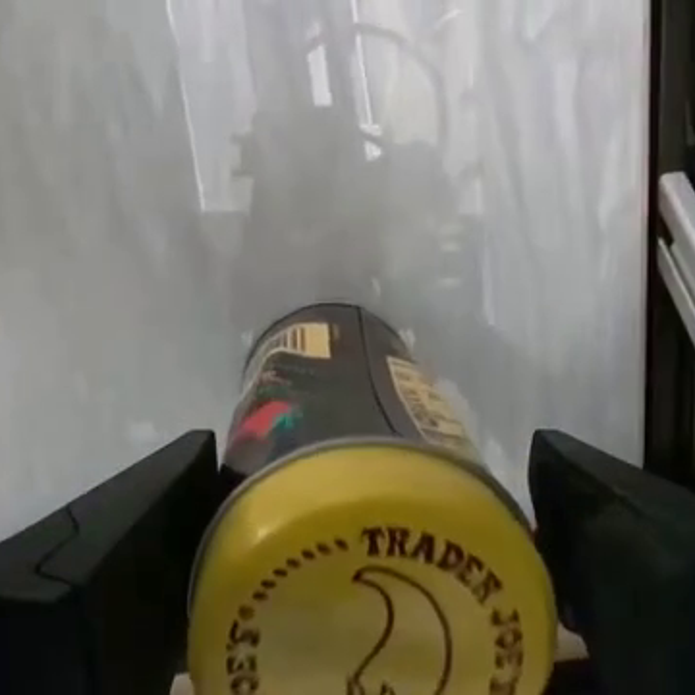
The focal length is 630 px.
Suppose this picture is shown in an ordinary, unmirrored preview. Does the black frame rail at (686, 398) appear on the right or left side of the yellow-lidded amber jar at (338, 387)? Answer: Right.
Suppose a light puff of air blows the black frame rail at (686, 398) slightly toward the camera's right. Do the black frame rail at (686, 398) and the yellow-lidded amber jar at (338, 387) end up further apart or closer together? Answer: Further apart.
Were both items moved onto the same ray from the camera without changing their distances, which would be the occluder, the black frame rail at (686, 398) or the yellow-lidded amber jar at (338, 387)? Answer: The yellow-lidded amber jar.
